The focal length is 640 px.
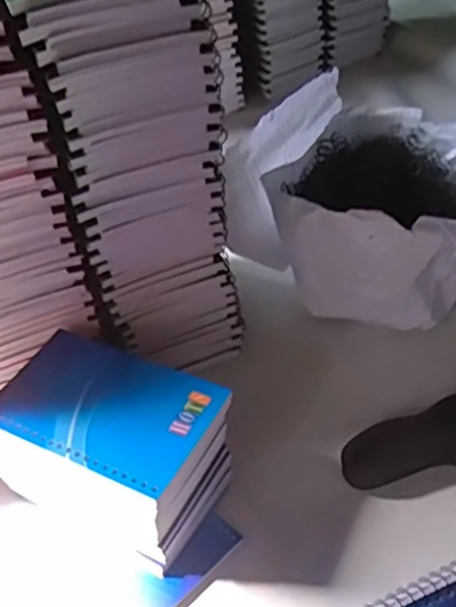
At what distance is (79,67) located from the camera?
33.3cm

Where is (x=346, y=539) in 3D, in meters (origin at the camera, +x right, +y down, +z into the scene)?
(0.075, 0.148, 0.391)

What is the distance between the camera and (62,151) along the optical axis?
35.5cm

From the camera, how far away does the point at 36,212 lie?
1.213 ft

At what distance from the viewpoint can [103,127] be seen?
356 mm

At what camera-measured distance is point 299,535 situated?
1.298 feet

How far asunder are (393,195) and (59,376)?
0.999 feet

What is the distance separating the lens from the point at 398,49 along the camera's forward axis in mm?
846

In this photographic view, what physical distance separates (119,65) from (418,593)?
0.299m

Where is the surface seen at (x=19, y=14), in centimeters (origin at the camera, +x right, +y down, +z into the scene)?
(-9.8, -13.5, 31.3)

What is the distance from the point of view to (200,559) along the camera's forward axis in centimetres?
38.3

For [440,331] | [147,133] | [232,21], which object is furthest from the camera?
[232,21]

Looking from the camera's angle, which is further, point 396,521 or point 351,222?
point 351,222

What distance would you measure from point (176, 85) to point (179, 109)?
0.046 ft

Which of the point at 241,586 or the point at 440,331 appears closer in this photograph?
the point at 241,586

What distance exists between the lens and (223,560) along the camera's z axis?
0.385 metres

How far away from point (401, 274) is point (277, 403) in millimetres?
143

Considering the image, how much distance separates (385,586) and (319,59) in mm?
649

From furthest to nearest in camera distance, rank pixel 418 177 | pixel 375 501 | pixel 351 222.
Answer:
pixel 418 177 → pixel 351 222 → pixel 375 501

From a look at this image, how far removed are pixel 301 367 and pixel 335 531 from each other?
0.514 ft

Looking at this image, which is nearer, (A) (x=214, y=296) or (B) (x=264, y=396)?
(A) (x=214, y=296)

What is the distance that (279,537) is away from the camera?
1.293ft

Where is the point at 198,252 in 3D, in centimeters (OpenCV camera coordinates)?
(-2.0, -3.5, 44.4)
